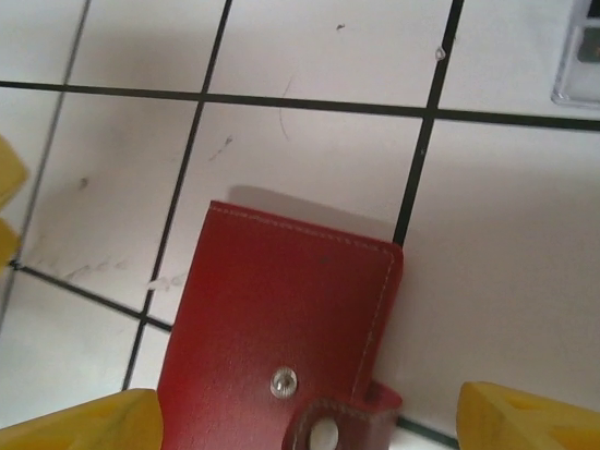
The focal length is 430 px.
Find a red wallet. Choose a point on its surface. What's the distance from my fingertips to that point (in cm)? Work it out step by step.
Where the fingertips would meet: pixel (307, 409), depth ≈ 9.3 cm
Red wallet: pixel (276, 344), depth ≈ 14.1 cm
Forward = object depth − fingertip depth = 14.1 − 9.3 = 4.8 cm
Right of the fingertips ≈ -0.9 cm
Down from the fingertips ≈ -0.4 cm
Total distance = √(forward² + right² + down²) = √(4.8² + (-0.9)² + (-0.4)²) = 4.9 cm
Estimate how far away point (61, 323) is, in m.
0.210
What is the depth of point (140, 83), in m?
0.208
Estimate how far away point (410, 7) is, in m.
0.152
